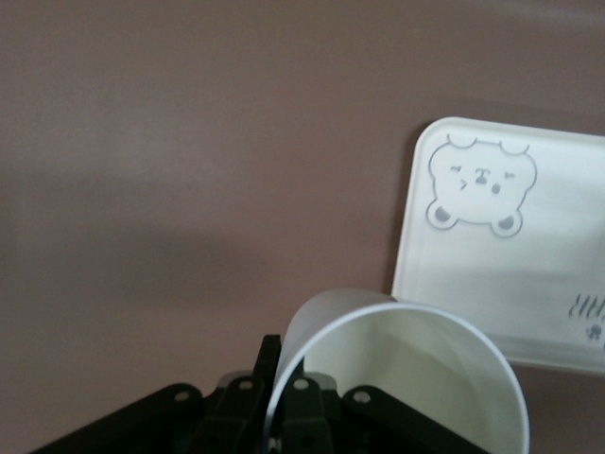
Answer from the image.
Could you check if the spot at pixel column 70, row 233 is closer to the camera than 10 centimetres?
no
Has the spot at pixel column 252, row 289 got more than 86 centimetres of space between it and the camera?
no
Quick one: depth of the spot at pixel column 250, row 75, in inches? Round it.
13
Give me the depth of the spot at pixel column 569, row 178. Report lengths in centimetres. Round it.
34
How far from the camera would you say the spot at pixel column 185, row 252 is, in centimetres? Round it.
36
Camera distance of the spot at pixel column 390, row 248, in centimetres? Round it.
35
